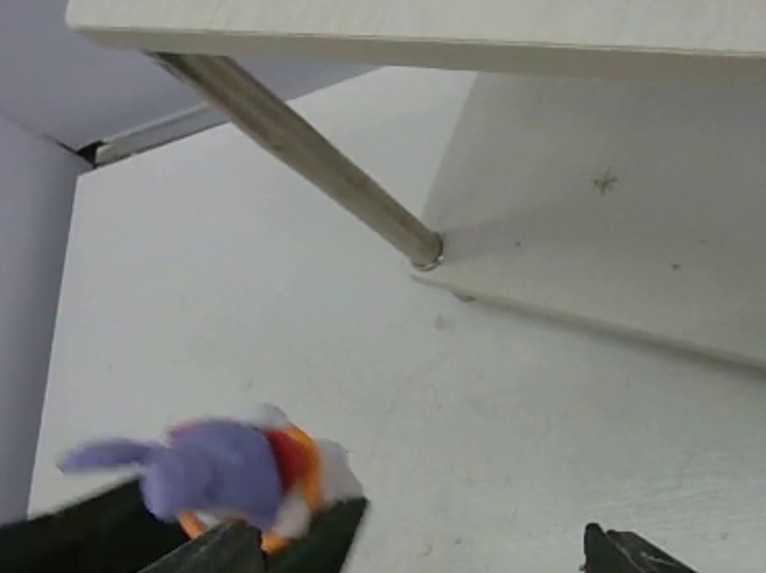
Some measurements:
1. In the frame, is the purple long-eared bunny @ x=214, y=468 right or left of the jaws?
Left.
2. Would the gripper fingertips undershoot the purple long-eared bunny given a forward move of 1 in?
Yes.
